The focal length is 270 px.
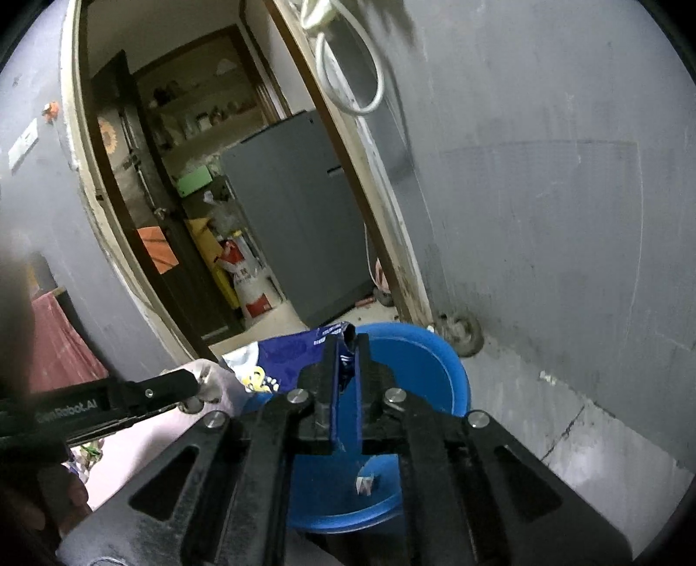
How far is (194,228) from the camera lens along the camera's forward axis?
137.0 cm

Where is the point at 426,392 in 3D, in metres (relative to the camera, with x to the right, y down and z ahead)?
(0.103, 0.144, 0.297)

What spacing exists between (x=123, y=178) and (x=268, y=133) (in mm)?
955

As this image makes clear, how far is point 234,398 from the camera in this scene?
273mm

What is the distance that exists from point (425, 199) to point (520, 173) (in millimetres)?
352

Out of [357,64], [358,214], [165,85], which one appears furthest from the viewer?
[165,85]

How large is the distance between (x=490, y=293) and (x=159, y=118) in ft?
7.277

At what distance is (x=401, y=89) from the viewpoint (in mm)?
541

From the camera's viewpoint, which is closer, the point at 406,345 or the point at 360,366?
the point at 360,366

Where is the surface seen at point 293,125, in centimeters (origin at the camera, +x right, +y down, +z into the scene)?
(-19.6, -59.4, 92.2)

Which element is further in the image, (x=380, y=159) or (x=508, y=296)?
(x=380, y=159)

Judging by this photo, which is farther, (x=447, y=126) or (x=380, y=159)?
(x=380, y=159)

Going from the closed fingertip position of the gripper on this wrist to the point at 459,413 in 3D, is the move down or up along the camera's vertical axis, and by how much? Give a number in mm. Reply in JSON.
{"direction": "down", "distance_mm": 76}

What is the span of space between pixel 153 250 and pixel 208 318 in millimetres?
512

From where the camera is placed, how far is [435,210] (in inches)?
27.85

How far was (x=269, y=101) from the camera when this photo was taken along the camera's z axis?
1.526 m

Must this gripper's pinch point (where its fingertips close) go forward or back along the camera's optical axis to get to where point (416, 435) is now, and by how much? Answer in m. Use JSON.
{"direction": "back", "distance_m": 0.069}

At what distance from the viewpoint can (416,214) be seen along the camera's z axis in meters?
0.748

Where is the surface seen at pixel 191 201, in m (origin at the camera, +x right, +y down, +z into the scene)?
(-0.957, -0.474, 1.448)

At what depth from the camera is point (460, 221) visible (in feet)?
2.070

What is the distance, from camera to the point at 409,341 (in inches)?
12.18

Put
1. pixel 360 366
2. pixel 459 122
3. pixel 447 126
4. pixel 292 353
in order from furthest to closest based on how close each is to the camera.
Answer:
1. pixel 447 126
2. pixel 459 122
3. pixel 292 353
4. pixel 360 366

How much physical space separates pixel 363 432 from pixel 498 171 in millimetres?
540

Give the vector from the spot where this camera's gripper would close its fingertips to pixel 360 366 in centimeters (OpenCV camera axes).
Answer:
(0.6, -0.1, -2.9)

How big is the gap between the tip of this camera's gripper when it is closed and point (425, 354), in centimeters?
18.9

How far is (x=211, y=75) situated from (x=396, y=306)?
2.023m

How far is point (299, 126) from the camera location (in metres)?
0.931
